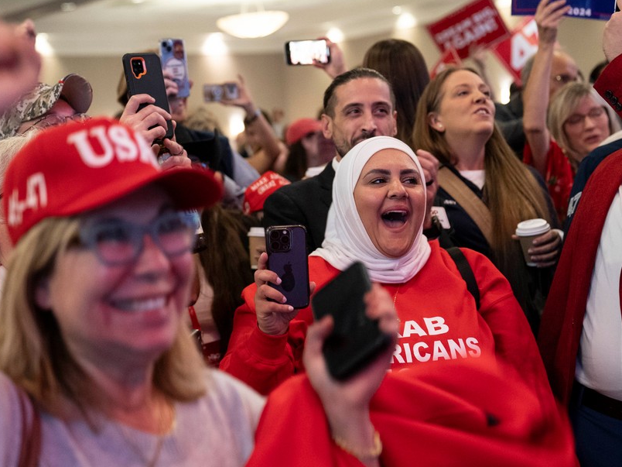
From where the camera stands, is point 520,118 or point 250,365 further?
point 520,118

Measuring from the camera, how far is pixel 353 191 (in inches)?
100

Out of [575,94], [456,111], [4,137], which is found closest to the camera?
[4,137]

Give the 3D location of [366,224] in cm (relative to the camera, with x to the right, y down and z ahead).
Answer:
(16, -3, 251)

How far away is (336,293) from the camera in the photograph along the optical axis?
4.50ft

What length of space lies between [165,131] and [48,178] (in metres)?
1.01

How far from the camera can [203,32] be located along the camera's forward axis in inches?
601

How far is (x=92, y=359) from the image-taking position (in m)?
1.20

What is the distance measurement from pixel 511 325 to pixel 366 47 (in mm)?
12412

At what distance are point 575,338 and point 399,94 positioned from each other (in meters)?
1.79

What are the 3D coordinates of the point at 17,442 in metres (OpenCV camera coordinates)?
(-0.40, 0.28, 1.12)

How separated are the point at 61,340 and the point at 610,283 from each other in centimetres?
164

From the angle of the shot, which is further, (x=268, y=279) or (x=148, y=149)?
(x=268, y=279)

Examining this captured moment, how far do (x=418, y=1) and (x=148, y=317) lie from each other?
12.2 meters

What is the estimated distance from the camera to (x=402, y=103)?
12.8ft

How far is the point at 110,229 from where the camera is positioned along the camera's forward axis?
1130mm

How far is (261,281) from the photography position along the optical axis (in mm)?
2147

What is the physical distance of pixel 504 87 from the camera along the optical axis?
464 inches

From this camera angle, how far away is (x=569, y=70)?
5188mm

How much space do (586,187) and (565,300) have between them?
35cm

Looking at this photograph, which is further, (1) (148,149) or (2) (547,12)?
(2) (547,12)

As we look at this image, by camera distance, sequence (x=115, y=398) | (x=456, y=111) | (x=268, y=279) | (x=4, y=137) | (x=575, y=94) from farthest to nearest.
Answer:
(x=575, y=94) > (x=456, y=111) > (x=4, y=137) > (x=268, y=279) > (x=115, y=398)

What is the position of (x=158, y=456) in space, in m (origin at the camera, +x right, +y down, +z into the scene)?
(-0.22, 0.33, 1.24)
